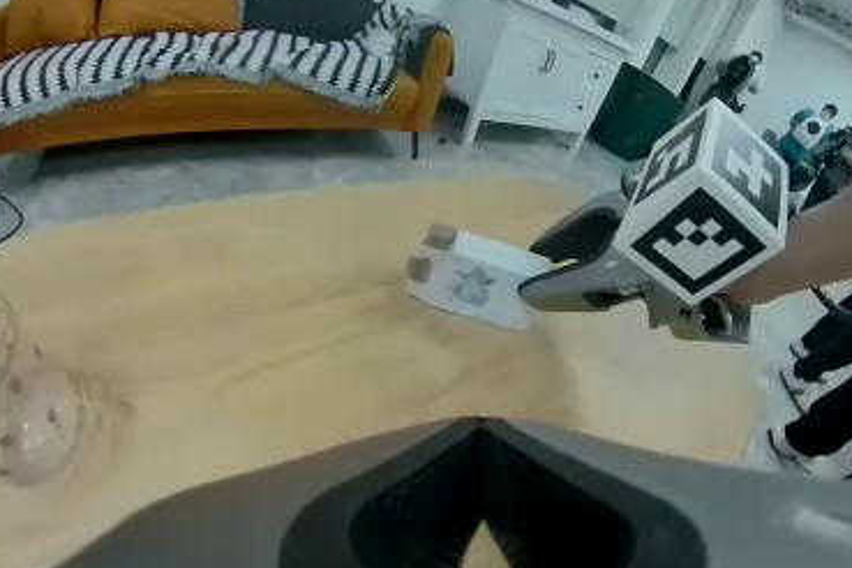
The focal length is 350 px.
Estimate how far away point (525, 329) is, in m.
0.335
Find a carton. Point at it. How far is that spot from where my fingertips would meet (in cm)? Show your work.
Where the fingertips would meet: at (500, 409), depth: about 11.0 cm
Carton: at (474, 273), depth: about 29.2 cm
Forward = object depth - fingertip depth = 29.2 - 11.0 = 18.2 cm
Right of the fingertips: about -1.0 cm
Down from the fingertips: about -3.3 cm
Total distance = sqrt(forward^2 + right^2 + down^2) = sqrt(18.2^2 + (-1.0)^2 + (-3.3)^2) = 18.5 cm
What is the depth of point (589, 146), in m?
2.595
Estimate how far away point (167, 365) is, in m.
0.192
